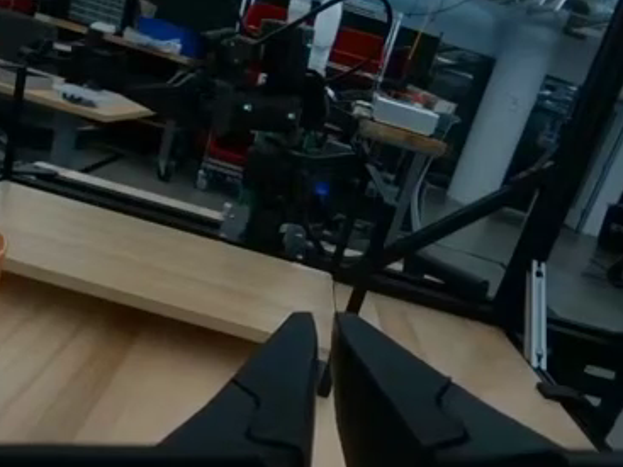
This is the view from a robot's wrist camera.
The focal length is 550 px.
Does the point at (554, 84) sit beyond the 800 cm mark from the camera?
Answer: nope
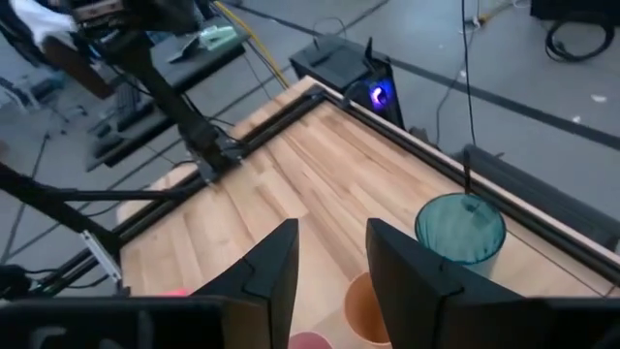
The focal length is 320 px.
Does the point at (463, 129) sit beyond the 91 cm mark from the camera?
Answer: yep
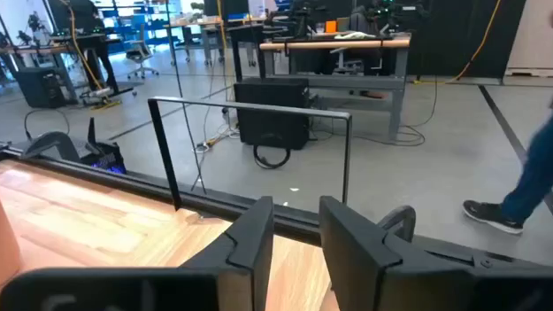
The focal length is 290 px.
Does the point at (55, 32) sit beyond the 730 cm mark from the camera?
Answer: nope
